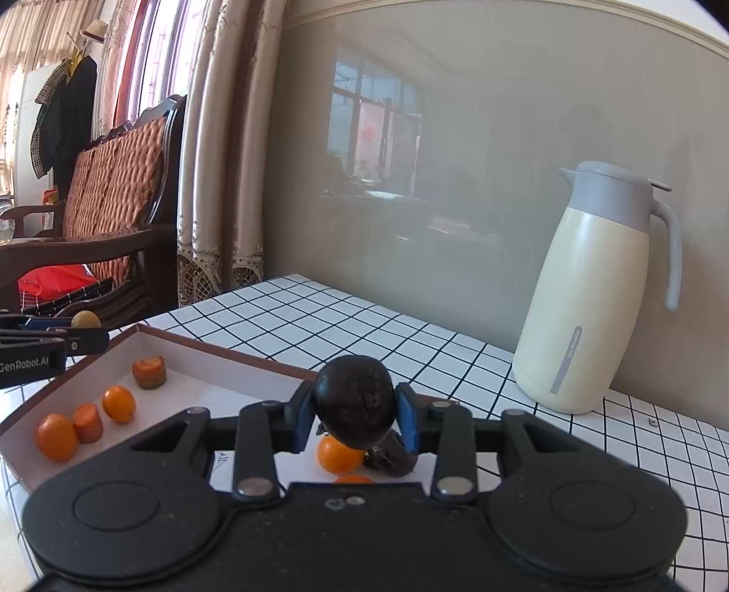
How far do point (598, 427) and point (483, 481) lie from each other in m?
0.185

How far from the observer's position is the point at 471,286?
49.6 cm

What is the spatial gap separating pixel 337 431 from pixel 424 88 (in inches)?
20.69

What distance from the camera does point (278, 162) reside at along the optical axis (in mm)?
652

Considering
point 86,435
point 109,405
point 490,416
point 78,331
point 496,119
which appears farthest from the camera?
point 496,119

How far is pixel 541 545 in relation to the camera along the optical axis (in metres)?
0.038

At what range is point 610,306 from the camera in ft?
0.903

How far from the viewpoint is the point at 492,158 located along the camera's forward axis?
16.80 inches

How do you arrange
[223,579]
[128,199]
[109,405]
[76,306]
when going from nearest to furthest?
[223,579], [109,405], [76,306], [128,199]

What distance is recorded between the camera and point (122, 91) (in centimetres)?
124.6

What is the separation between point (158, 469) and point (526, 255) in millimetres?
486

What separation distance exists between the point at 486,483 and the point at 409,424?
193 mm

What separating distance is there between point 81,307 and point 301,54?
746 mm

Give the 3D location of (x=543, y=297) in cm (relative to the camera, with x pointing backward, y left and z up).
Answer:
(-33.7, -20.6, 1.4)

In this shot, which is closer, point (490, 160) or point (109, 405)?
point (109, 405)

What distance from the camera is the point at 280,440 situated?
0.093m

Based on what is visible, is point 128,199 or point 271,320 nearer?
point 271,320

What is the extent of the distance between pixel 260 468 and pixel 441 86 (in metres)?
0.551

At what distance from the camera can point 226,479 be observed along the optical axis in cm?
21.6

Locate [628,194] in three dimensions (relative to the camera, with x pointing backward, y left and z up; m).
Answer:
(-0.243, -0.270, 0.115)

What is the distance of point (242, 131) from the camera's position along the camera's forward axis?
56.4 cm

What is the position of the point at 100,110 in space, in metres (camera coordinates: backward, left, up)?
(-1.241, 1.452, 1.127)

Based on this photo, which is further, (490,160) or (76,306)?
(76,306)
